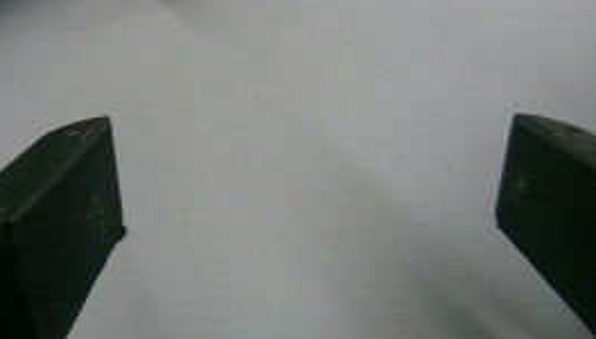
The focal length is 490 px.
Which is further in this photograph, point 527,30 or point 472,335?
point 527,30

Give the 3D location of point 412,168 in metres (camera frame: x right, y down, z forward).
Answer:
(0.039, 0.000, 0.171)

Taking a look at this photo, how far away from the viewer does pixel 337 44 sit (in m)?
0.212

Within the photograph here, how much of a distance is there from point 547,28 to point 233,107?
12.6cm

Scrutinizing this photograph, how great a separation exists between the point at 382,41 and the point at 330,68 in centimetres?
2.5

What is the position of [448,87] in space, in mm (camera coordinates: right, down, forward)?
(56, -31, 185)

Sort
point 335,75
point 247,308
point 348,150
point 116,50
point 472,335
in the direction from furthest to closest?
point 116,50, point 335,75, point 348,150, point 247,308, point 472,335

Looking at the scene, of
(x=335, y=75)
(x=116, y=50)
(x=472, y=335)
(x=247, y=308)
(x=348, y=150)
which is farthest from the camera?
(x=116, y=50)

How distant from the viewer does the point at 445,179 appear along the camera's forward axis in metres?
0.166

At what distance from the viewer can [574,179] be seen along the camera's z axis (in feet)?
0.273

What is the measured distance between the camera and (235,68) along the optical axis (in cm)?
21.9

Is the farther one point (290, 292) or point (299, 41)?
point (299, 41)

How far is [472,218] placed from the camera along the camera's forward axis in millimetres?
157

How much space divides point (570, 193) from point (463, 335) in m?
0.069

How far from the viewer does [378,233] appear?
0.531 feet

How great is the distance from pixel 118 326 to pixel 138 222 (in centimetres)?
3.9

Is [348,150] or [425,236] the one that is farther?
[348,150]

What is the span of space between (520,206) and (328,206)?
80 millimetres

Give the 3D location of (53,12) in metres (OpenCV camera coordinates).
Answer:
(-0.148, -0.095, 0.286)

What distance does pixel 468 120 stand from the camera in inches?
6.90

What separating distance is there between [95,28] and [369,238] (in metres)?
0.198

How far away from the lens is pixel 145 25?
255 mm

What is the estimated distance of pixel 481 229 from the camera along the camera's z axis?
0.505 feet
